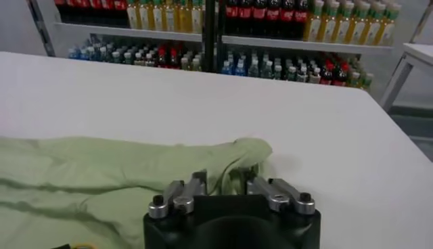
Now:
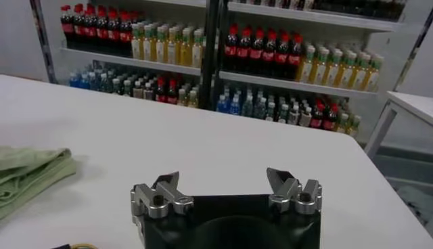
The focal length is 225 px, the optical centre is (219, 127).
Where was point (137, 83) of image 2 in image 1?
[137, 55]
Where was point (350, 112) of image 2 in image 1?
[362, 70]
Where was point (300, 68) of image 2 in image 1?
[307, 26]
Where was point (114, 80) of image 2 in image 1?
[113, 54]
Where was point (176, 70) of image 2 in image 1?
[177, 37]
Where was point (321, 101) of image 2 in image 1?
[330, 61]
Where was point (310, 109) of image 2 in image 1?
[318, 69]
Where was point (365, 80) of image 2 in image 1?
[379, 34]
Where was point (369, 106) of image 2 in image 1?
[382, 62]
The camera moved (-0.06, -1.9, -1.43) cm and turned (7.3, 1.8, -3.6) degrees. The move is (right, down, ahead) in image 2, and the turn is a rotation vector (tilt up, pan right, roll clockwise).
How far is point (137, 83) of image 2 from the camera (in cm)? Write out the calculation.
Same point in image 1: (137, 55)
Lens distortion: small
With the camera's turn undone = (137, 55) rotated by (-7.3, -1.8, 3.6) degrees = (135, 80)
Disparity in y = 80 - 83 = -3 px, too small to triangulate
Depth by eye ~ 139.1 cm
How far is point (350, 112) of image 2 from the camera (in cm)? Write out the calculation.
Same point in image 1: (362, 70)
Lens distortion: small
With the camera's turn undone = (362, 70) rotated by (-7.3, -1.8, 3.6) degrees = (352, 109)
Disparity in y = 109 - 112 = -3 px, too small to triangulate
Depth by eye ~ 131.8 cm
